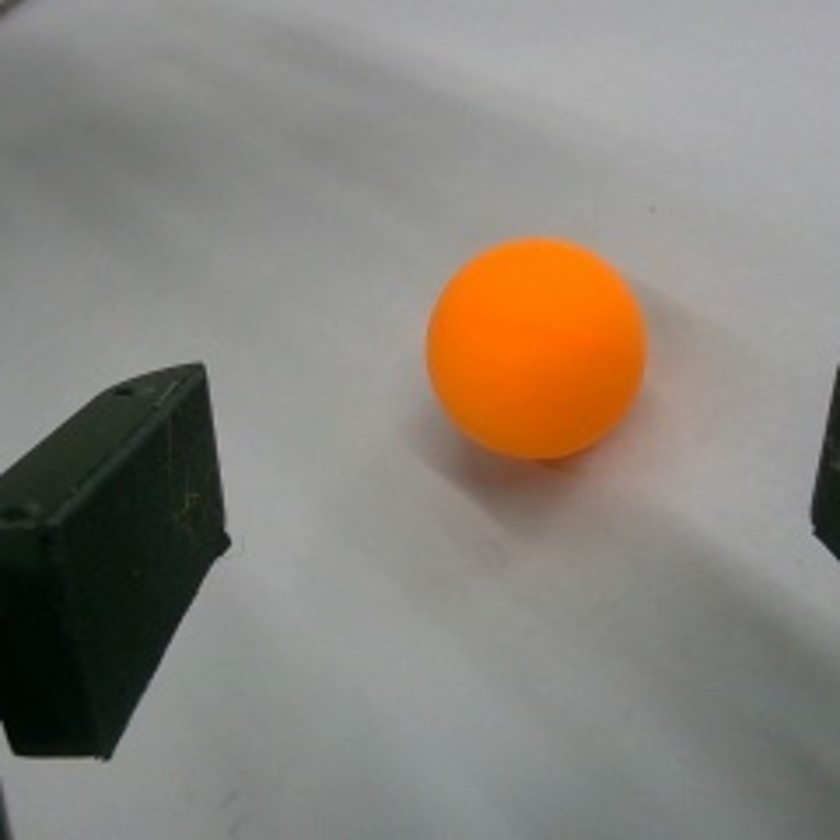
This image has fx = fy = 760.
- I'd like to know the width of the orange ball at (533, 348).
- 38 mm
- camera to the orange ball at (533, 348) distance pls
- 126 mm
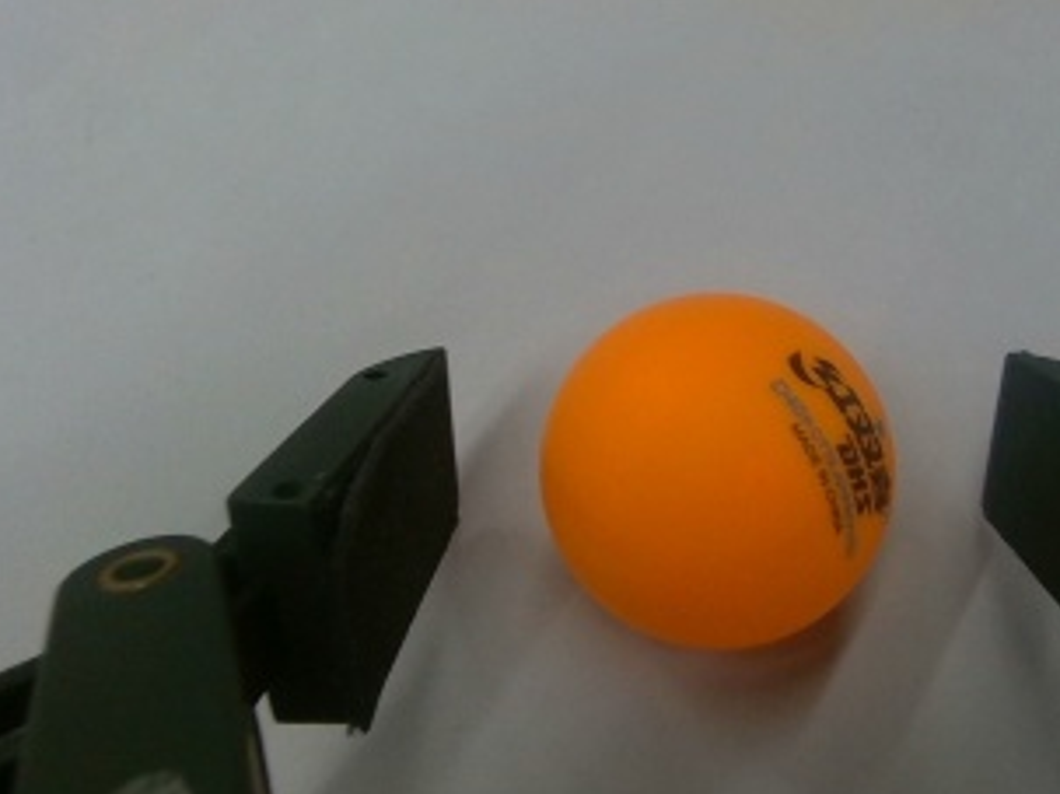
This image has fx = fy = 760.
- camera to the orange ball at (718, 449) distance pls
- 75 mm
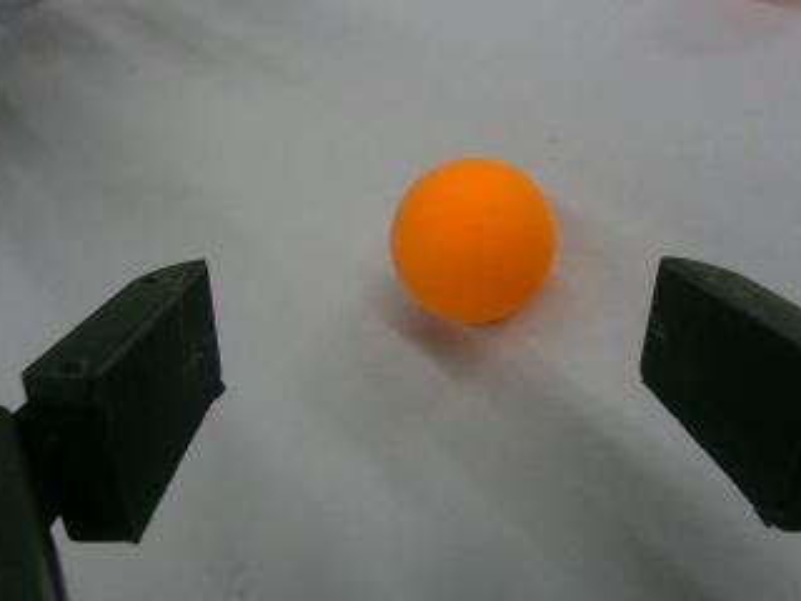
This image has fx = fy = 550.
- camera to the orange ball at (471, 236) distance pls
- 121 mm
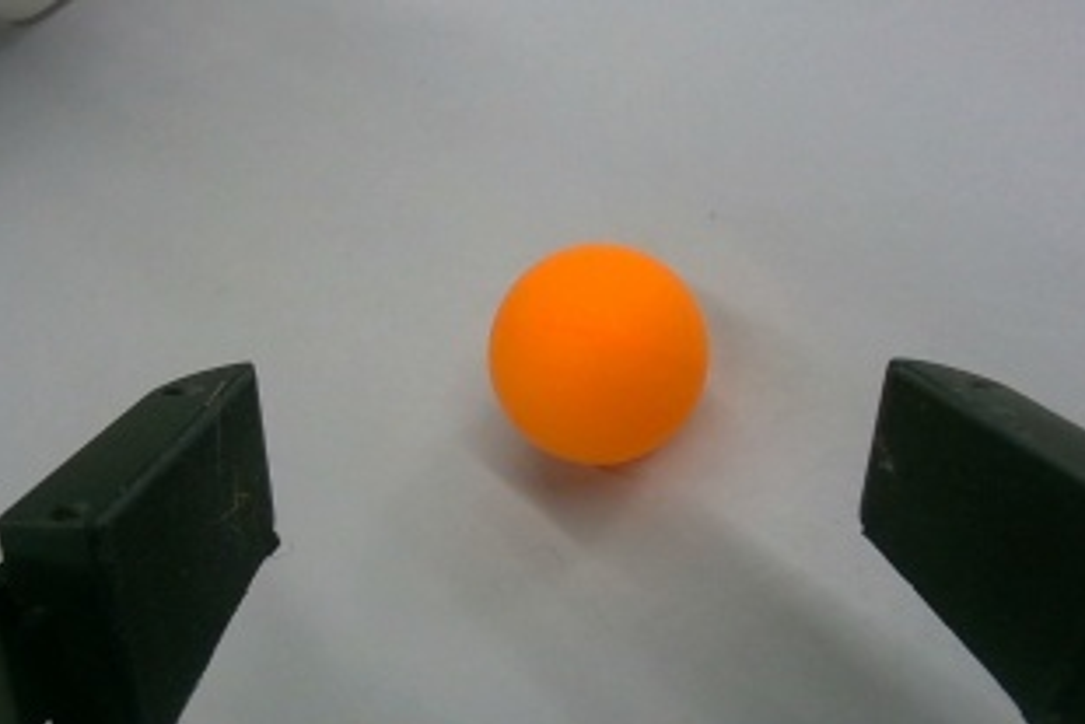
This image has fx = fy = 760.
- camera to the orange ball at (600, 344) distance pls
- 126 mm
